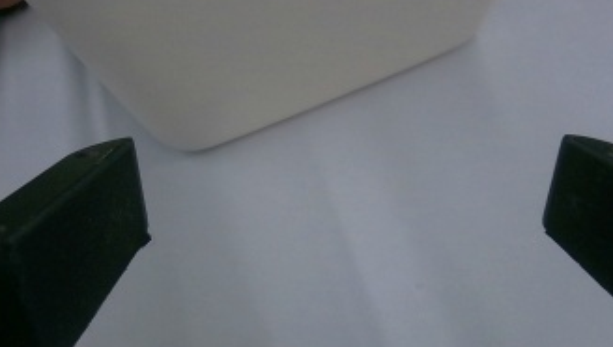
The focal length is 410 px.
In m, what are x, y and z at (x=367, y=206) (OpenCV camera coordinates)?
(0.037, 0.020, 0.249)

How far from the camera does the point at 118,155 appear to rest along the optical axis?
0.08 m

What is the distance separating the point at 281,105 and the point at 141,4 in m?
0.11

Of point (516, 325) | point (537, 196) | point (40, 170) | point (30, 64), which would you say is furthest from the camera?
point (30, 64)

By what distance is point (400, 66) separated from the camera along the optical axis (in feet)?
0.90

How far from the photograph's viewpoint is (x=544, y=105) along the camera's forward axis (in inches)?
10.62

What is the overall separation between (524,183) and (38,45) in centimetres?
37.1

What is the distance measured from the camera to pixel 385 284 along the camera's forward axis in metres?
0.23

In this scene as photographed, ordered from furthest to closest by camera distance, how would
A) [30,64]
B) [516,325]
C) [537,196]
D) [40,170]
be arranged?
1. [30,64]
2. [40,170]
3. [537,196]
4. [516,325]

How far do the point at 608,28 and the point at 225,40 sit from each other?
0.29m

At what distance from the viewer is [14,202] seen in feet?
0.21

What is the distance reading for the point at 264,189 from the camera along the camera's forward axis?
10.17 inches

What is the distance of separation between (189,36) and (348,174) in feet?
0.42

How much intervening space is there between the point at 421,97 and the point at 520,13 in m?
0.11

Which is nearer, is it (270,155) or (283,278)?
(283,278)

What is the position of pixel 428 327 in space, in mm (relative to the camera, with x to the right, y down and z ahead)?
(66, 83, 220)

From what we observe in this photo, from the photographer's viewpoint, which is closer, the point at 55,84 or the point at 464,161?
the point at 464,161

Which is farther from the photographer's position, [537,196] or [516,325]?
[537,196]

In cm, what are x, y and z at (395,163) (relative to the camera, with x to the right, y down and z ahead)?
(5.7, -0.7, 25.9)

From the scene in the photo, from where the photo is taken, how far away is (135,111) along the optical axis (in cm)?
22.3

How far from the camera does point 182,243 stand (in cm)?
24.7

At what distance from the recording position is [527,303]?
221 millimetres

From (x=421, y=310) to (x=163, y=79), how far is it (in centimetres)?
18.1
